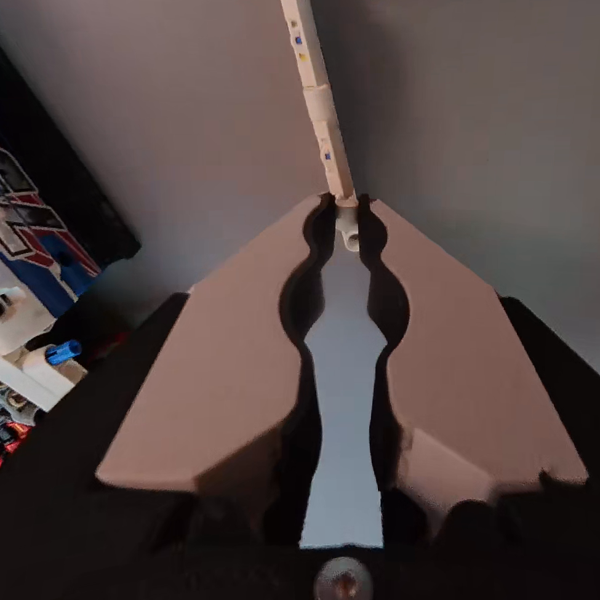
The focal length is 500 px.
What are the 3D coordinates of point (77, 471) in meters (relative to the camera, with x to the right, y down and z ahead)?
(-0.028, 0.022, 0.071)

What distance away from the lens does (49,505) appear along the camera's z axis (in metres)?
0.067

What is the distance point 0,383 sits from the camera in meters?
0.171

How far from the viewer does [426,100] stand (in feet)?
0.473

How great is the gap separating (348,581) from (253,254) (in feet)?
0.224

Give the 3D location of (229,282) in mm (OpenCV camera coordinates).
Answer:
(-13, -4, 101)

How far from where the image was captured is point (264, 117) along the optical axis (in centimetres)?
15.2

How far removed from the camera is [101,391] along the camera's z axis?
0.081 meters

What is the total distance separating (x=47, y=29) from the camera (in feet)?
0.475

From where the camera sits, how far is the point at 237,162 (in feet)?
0.528

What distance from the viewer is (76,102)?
15.5 centimetres

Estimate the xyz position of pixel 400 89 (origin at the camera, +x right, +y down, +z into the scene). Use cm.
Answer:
(3.1, -6.5, 14.3)

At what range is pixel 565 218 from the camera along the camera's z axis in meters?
0.160
